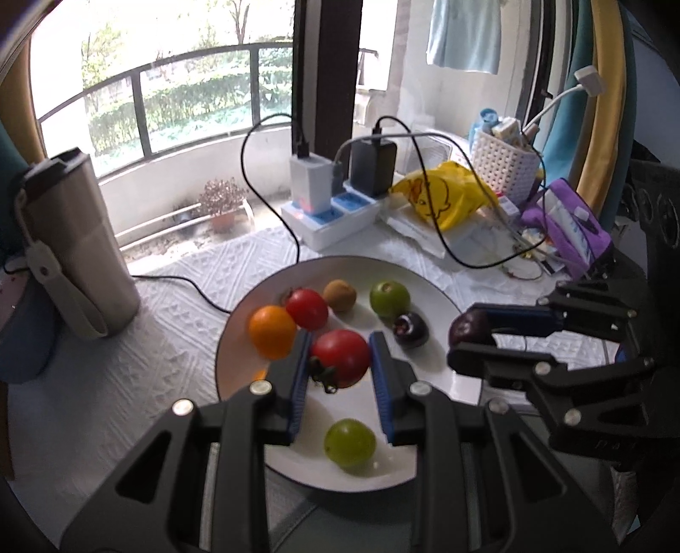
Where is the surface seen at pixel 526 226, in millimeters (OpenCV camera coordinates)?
(275, -70, 302)

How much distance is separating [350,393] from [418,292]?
0.10 metres

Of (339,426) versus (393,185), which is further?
(393,185)

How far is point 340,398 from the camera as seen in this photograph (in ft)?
0.52

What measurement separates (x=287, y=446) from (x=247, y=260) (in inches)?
8.47

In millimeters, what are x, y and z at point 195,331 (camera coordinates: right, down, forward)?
(-119, 47, 192)

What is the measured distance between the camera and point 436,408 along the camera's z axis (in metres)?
0.07

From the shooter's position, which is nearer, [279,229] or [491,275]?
[491,275]

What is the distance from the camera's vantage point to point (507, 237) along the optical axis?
1.006 ft

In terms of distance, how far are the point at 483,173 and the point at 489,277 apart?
195 mm

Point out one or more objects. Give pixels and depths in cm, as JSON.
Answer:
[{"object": "cherry", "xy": [470, 328], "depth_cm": 11.8}, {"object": "white plate", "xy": [442, 298], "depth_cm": 19.4}, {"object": "red tomato", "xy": [340, 356], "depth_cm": 10.3}, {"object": "white textured cloth", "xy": [128, 366], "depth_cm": 15.5}]

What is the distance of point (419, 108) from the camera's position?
1774 millimetres

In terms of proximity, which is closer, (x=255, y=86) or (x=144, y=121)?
(x=144, y=121)

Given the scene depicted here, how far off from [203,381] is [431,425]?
16.5cm

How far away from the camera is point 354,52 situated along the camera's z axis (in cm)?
25.2

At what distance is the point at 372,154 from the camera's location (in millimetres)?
266

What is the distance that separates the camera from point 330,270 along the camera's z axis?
0.709 ft

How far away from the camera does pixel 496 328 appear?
12.7 centimetres
